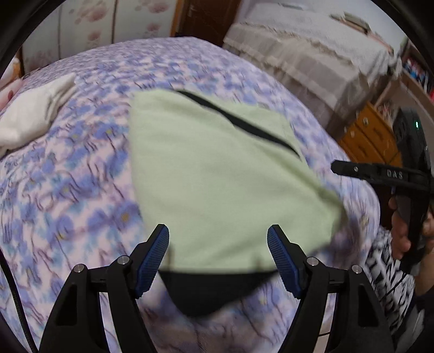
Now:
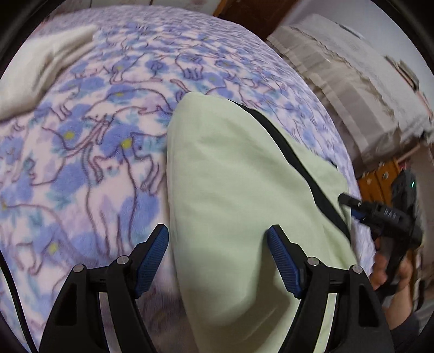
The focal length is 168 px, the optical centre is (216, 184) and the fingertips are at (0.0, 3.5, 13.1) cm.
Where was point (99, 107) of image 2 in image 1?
[91, 119]
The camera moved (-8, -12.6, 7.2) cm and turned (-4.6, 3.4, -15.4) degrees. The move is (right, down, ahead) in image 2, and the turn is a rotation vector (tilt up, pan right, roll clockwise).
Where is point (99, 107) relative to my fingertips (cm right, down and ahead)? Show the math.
Match in image 1: (91, 119)
Lens distortion: too large to triangulate
Depth by eye ≈ 16.1 cm
Right of the camera ≈ -15.2 cm
Down from the camera ≈ -10.0 cm
Offset = (right, down, depth) − fingertips = (-15.2, -10.0, 16.1) − (0.0, 3.5, 13.1) = (-15.2, -13.5, 3.0) cm
If I closed now, would that point be between the fingertips? no
